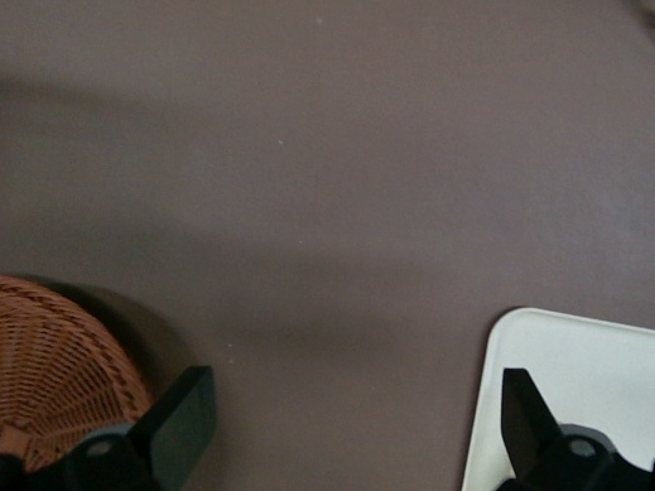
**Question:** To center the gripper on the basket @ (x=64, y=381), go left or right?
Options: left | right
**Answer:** left

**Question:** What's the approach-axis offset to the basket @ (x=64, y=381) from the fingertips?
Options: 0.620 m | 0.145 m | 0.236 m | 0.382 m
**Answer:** 0.236 m

